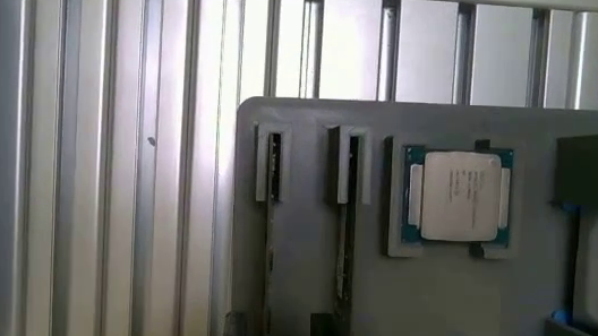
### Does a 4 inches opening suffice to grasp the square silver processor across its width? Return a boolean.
True

